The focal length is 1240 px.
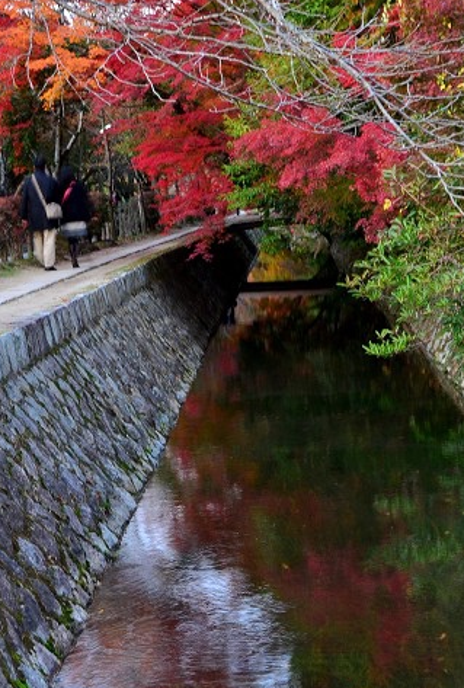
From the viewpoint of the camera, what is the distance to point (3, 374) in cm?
1123

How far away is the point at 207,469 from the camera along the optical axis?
14359 mm

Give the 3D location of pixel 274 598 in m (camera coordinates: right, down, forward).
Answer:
(0.33, 1.99, 9.65)

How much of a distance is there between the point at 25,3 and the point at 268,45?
1379 cm

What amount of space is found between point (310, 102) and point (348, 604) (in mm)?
3764

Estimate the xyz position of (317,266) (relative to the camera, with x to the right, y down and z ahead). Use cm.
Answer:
(295, -264, 4289)

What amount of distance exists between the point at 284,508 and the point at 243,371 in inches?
371

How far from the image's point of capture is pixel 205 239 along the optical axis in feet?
91.8

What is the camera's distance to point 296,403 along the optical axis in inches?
724

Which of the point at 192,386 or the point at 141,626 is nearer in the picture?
the point at 141,626

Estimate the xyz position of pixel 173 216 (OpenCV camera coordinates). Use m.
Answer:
(-1.22, -2.69, 26.31)

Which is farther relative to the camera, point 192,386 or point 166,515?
point 192,386

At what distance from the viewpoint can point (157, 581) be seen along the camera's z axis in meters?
10.3

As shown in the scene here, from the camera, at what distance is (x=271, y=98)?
18706mm

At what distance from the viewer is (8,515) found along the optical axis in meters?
9.21

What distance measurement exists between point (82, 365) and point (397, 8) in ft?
23.1

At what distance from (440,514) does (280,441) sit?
407 cm

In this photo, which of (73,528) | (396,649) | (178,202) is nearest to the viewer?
(396,649)

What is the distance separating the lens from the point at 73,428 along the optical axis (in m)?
12.6

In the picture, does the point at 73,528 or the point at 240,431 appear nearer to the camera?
the point at 73,528

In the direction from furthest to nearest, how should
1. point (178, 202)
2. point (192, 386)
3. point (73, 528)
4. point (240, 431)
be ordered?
1. point (178, 202)
2. point (192, 386)
3. point (240, 431)
4. point (73, 528)

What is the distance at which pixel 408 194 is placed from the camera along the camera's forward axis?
1687 cm

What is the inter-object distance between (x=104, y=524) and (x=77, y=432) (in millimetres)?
1557
